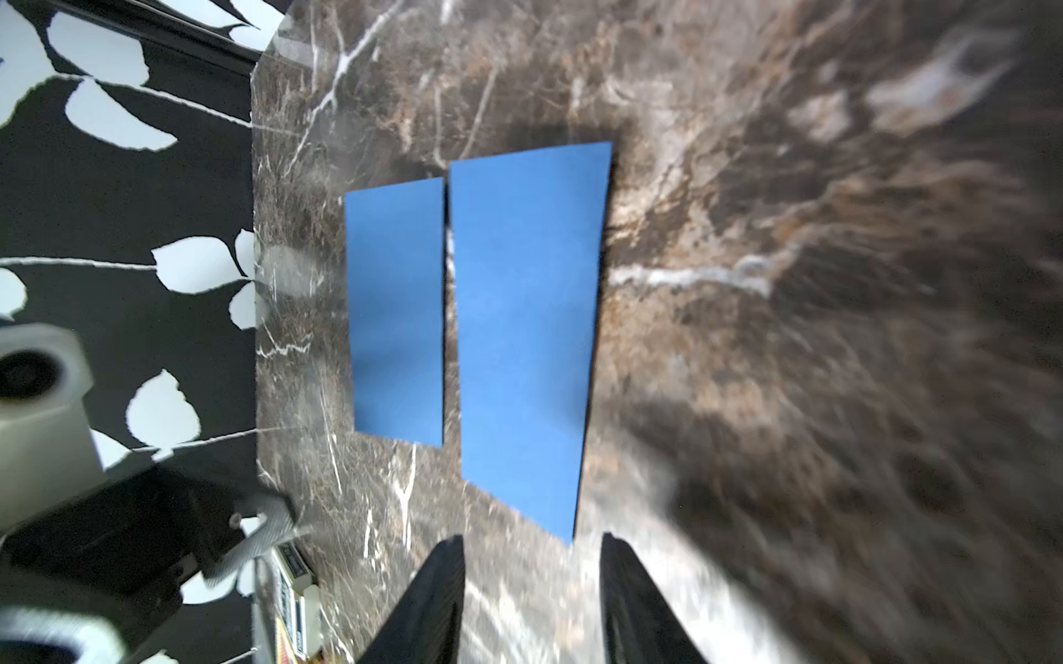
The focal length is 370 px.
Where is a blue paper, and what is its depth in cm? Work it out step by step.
Pixel: (526, 199)
Edge pixels: (500, 499), (531, 151)
Size in the image = sqrt((531 - 500)**2 + (499 - 151)**2) = 349 px
Real size ~ 12.4 cm
Depth = focal length * real size / size in the image = 370 * 12.4 / 349 = 13.1 cm
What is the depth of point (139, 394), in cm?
51.3
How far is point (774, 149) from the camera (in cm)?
8.2
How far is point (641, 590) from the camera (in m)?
0.07
